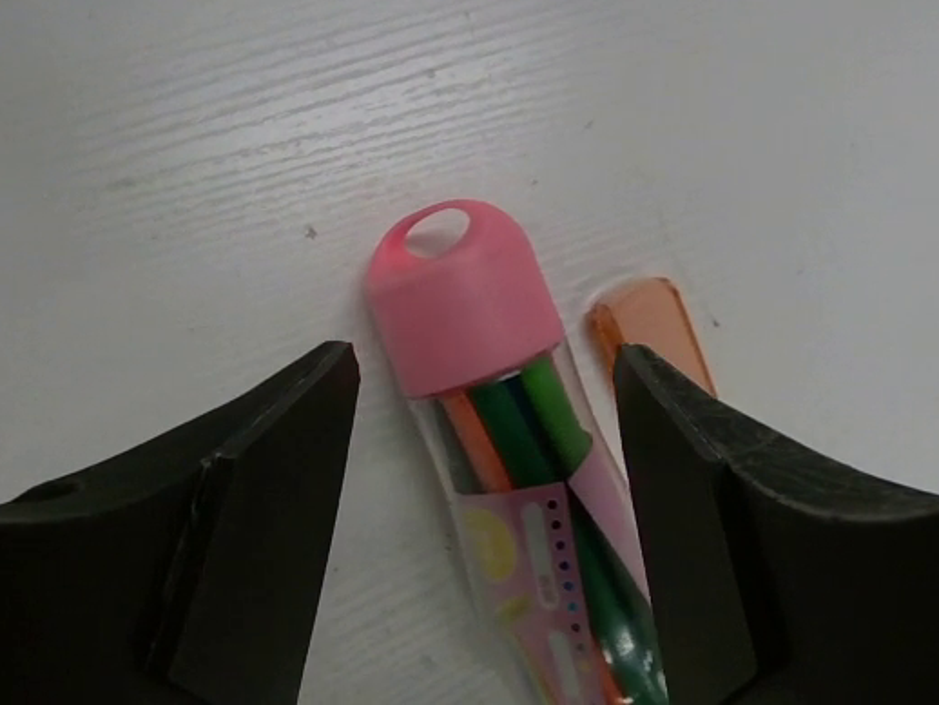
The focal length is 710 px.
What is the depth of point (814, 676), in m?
0.061
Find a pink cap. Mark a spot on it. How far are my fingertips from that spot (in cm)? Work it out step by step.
Where the fingertips would meet: pixel (482, 357), depth ≈ 14.9 cm
Pink cap: pixel (466, 314), depth ≈ 16.0 cm
Forward = object depth − fingertip depth = 16.0 − 14.9 = 1.1 cm
Right of the fingertips ≈ -0.4 cm
Down from the fingertips ≈ -0.9 cm
Straight-line distance = √(forward² + right² + down²) = √(1.1² + (-0.4)² + (-0.9)²) = 1.5 cm
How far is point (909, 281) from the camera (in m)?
0.246
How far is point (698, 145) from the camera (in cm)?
22.2
